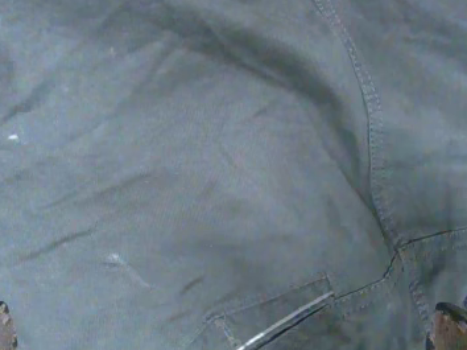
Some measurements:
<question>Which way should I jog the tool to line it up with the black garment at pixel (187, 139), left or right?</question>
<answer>Confirmed: left.</answer>
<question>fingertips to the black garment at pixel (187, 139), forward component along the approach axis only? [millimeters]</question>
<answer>Around 153 mm forward.</answer>
